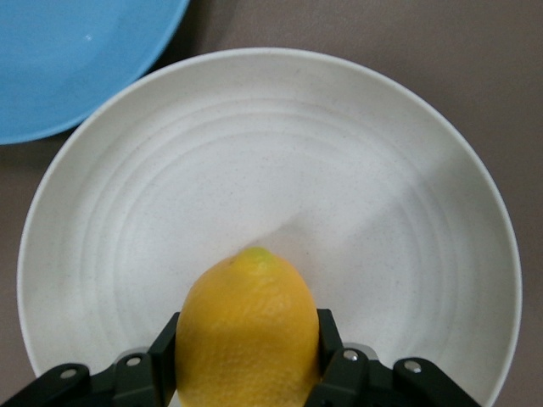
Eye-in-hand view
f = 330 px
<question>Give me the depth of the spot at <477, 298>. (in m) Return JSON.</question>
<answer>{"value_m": 0.152}</answer>
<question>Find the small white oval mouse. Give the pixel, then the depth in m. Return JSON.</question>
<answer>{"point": null, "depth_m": null}</answer>
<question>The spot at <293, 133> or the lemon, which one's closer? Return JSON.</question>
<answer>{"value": "lemon"}</answer>
